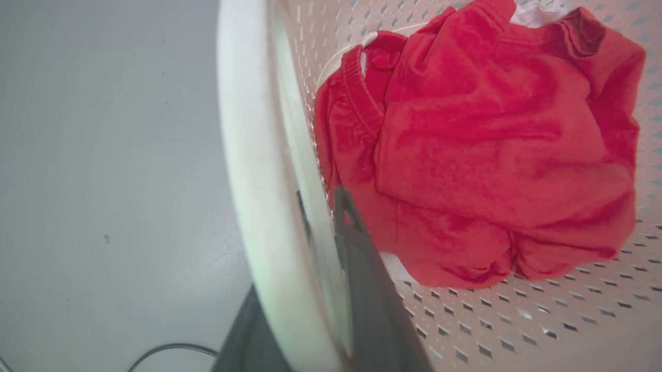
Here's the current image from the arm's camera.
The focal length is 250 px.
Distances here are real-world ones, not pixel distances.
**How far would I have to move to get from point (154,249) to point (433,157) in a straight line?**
Straight line: 442 mm.

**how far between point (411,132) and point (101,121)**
Looks like 495 mm.

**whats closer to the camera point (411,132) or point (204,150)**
Point (411,132) is the nearer one.

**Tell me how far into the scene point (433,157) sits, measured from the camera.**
201 mm or so.

